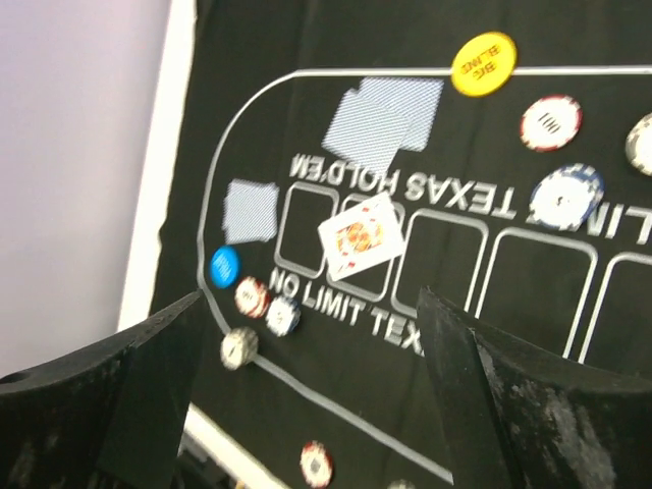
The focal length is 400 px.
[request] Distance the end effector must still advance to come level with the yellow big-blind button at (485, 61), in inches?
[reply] 9.9 inches
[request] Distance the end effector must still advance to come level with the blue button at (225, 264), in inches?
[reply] 9.3 inches
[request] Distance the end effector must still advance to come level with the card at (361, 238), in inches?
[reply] 7.3 inches
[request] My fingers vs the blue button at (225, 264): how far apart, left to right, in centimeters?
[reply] Left by 12.6 centimeters
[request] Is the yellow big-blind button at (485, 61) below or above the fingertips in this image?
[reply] Above
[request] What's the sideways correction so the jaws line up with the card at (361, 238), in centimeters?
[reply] Right by 4.0 centimeters
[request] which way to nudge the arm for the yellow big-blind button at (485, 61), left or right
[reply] Right
